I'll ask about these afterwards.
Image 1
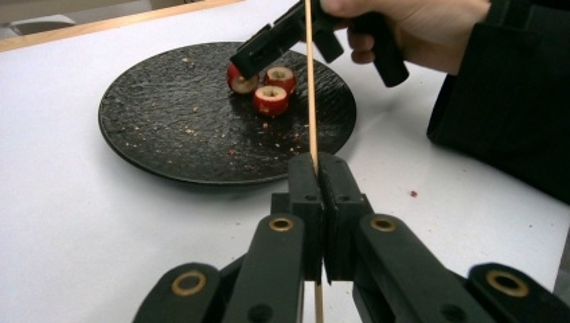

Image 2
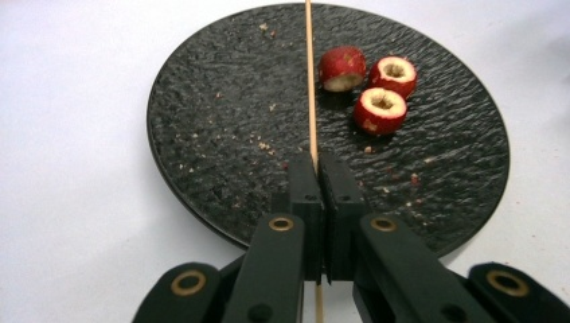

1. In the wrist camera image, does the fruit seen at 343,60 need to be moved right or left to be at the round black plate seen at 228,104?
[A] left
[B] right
A
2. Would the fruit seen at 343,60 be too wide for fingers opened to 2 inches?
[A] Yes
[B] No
B
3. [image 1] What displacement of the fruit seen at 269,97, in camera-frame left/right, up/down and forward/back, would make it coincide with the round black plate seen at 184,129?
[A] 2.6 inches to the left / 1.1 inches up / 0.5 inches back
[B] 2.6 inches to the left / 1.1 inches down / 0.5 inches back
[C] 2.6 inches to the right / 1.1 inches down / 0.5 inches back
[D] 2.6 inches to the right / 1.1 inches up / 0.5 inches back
B
